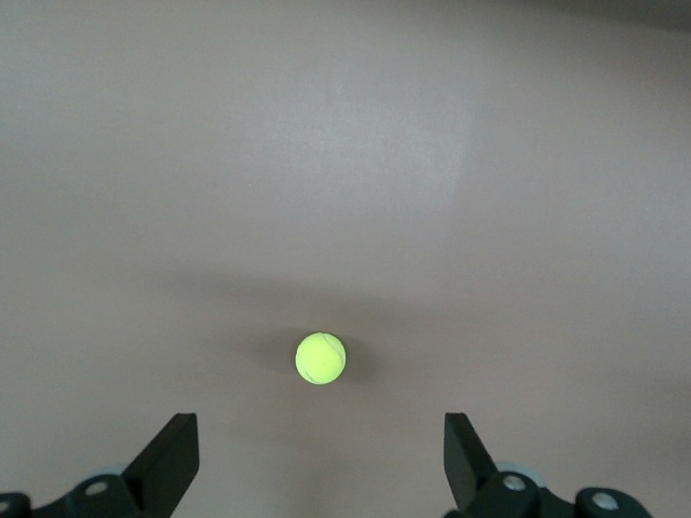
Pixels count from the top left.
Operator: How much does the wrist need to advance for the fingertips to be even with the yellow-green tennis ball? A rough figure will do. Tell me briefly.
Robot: 0.35 metres forward.
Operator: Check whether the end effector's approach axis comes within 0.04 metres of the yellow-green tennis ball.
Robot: no
